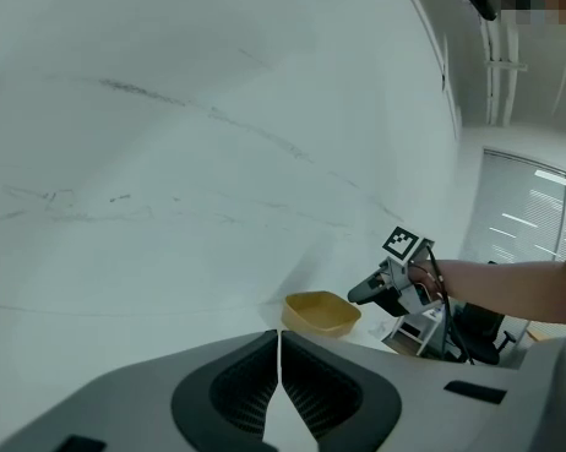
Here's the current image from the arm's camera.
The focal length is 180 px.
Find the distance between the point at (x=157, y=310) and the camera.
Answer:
about 23.7 cm
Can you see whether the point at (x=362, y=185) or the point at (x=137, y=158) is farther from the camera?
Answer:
the point at (x=362, y=185)
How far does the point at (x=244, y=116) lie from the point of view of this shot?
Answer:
about 25.7 cm
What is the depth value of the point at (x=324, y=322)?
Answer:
about 37.1 cm
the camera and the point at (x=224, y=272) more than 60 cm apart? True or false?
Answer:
false
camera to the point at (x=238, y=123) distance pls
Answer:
about 25.4 cm
